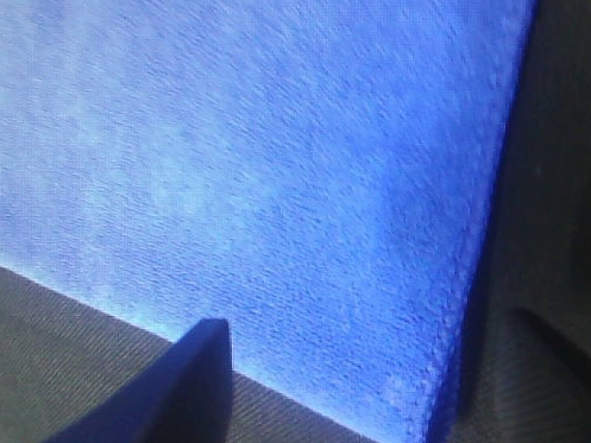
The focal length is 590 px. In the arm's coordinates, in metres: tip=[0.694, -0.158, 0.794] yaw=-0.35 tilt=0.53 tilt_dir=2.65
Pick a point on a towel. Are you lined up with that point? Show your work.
Towel: pixel (245, 132)
Spot straight below the gripper: (436, 284)
Error right in the image ≈ -0.061 m
Error up in the image ≈ 0.034 m
Image right, in the arm's axes = (cos(yaw), sin(yaw)) = (cos(-0.35), sin(-0.35)) = (0.939, -0.343)
Image up, in the arm's axes = (-sin(yaw), cos(yaw)) = (0.343, 0.939)
Move = error right × image right + error up × image up = -0.061 × (0.939, -0.343) + 0.034 × (0.343, 0.939) = (-0.046, 0.053) m
Goal = tip + move = (0.694, -0.158) + (-0.046, 0.053) = (0.648, -0.105) m
Length of the move = √((-0.046)² + 0.053²) = 0.070 m
Lined up (within 0.02 m)? 0.070 ≥ 0.02, so no
